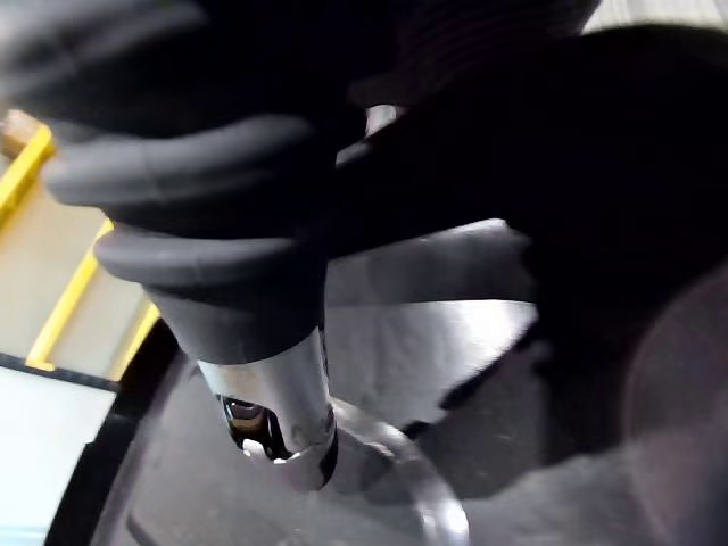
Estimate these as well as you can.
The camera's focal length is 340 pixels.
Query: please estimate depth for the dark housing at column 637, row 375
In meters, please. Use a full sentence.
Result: Looking through the camera, the dark housing at column 637, row 375 is about 0.070 meters away.
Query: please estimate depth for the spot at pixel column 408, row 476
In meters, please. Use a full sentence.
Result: Looking through the camera, the spot at pixel column 408, row 476 is about 0.105 meters away.
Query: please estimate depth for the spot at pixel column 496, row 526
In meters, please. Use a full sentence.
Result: Looking through the camera, the spot at pixel column 496, row 526 is about 0.098 meters away.
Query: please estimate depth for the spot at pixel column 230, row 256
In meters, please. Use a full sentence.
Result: Looking through the camera, the spot at pixel column 230, row 256 is about 0.049 meters away.
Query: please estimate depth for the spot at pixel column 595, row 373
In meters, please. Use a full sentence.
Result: Looking through the camera, the spot at pixel column 595, row 373 is about 0.073 meters away.
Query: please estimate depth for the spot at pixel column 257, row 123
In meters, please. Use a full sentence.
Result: Looking through the camera, the spot at pixel column 257, row 123 is about 0.046 meters away.
